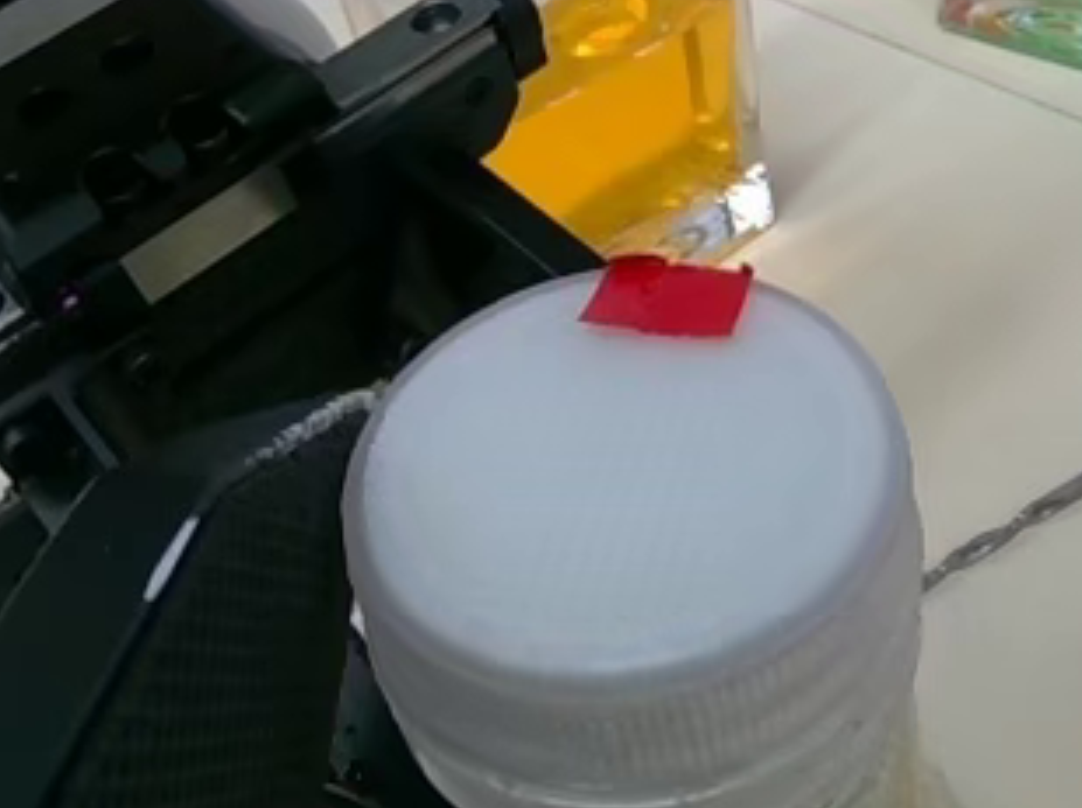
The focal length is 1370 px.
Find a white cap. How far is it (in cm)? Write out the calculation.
Pixel: (639, 547)
Endpoints: (351, 573), (919, 573)
Size in the image = 919 - 351 = 568 px
True size ≈ 3.5 cm
Depth = focal length · true size / size in the image = 1370 · 3.5 / 568 = 8.4 cm
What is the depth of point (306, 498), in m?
0.09
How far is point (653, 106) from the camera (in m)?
0.36
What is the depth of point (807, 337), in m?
0.10
